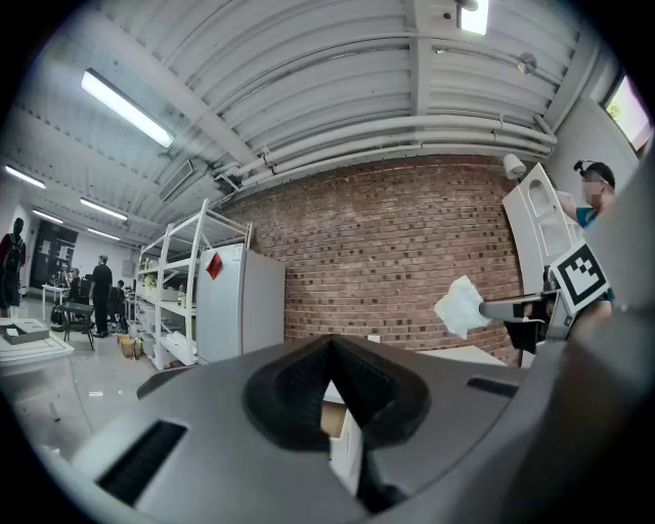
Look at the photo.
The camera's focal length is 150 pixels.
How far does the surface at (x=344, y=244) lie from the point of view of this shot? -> 1.33 m.
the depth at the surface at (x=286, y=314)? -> 1.35 m.
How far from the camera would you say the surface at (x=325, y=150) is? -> 1.28 m.
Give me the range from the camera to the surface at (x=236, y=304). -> 0.83 m.
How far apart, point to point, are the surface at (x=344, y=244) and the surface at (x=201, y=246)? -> 1.73 m.
